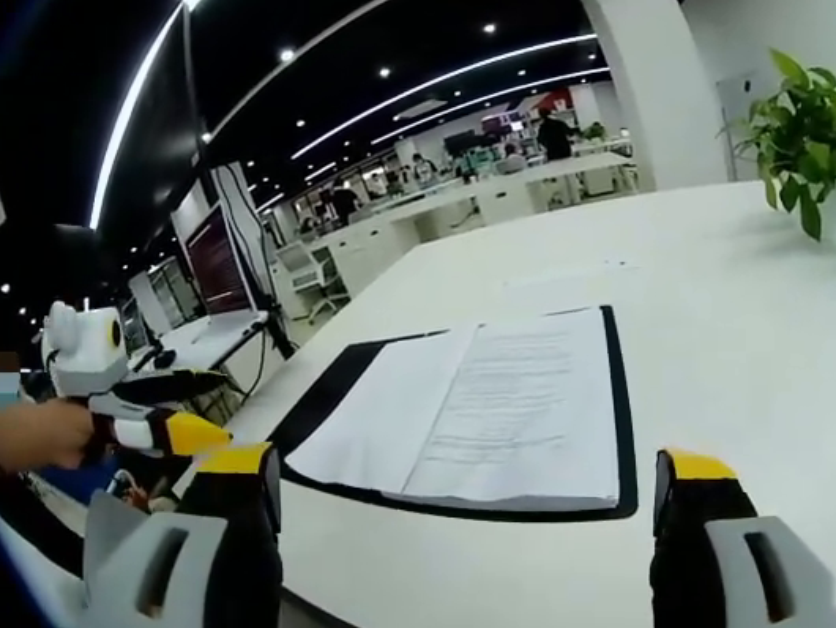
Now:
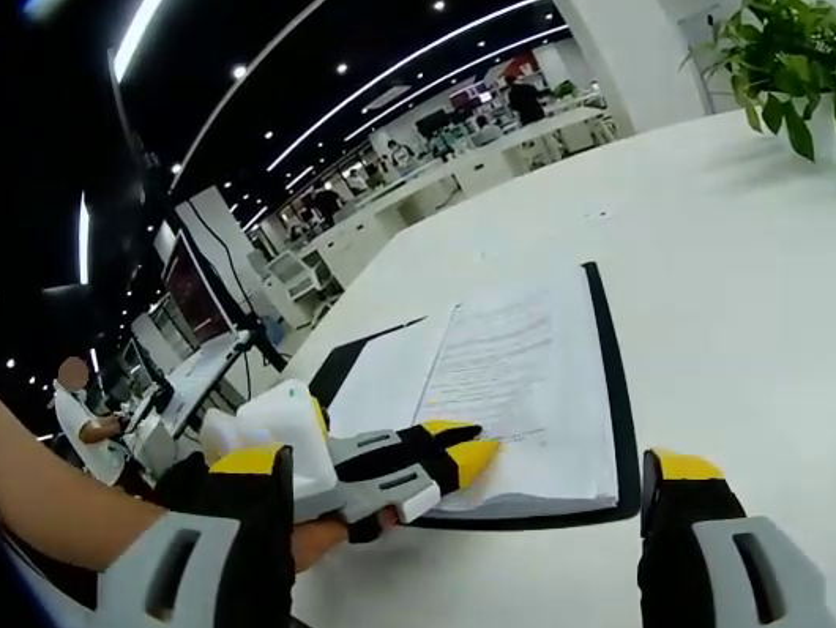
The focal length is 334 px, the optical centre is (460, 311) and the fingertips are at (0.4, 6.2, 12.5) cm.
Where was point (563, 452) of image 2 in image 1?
[573, 460]
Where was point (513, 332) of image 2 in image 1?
[533, 356]
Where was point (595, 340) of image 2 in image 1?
[606, 371]
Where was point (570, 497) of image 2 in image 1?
[579, 497]
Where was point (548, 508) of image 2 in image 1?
[556, 505]
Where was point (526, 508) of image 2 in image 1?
[536, 504]
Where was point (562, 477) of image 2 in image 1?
[570, 480]
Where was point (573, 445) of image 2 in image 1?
[581, 456]
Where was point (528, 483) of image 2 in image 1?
[539, 483]
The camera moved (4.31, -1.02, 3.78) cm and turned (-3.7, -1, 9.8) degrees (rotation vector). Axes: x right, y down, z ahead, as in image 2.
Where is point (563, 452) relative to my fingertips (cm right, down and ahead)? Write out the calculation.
Same point in image 1: (573, 460)
Lens distortion: too large to triangulate
Depth by eye ≈ 20.8 cm
Right of the camera ≈ 7.1 cm
Down from the camera ≈ 9.7 cm
From the fingertips = (right, down, depth) - fingertips = (7.1, 9.7, 20.8) - (0.4, 6.2, 12.5) = (6.7, 3.5, 8.3) cm
Between the fingers? no
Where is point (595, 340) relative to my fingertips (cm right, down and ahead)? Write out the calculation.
Same point in image 1: (606, 371)
Lens distortion: too large to triangulate
Depth by eye ≈ 28.5 cm
Right of the camera ≈ 12.2 cm
Down from the camera ≈ 2.6 cm
From the fingertips = (right, down, depth) - fingertips = (12.2, 2.6, 28.5) - (0.4, 6.2, 12.5) = (11.8, -3.6, 16.0) cm
Between the fingers? no
